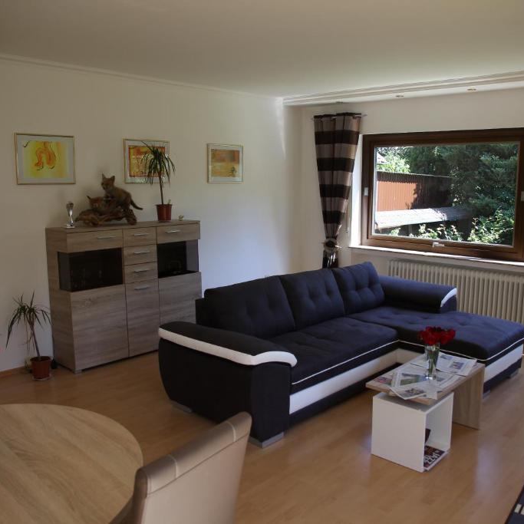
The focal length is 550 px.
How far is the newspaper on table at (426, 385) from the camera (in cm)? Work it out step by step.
Edges: (393, 371), (449, 385)
Actual size ≈ 34.4 cm
Size in the image = sqrt((449 - 393)^2 + (385 - 371)^2) = 58 px
Depth = focal length * actual size / size in the image = 550 * 34.4 / 58 = 326.2 cm
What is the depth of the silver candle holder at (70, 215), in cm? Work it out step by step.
Edges: (70, 201), (70, 227)
Actual size ≈ 21.5 cm
Size in the image = 227 - 201 = 26 px
Depth = focal length * actual size / size in the image = 550 * 21.5 / 26 = 454.8 cm
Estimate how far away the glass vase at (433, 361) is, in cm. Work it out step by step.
Edges: (432, 344), (432, 378)
Actual size ≈ 20.5 cm
Size in the image = 378 - 344 = 34 px
Depth = focal length * actual size / size in the image = 550 * 20.5 / 34 = 331.6 cm
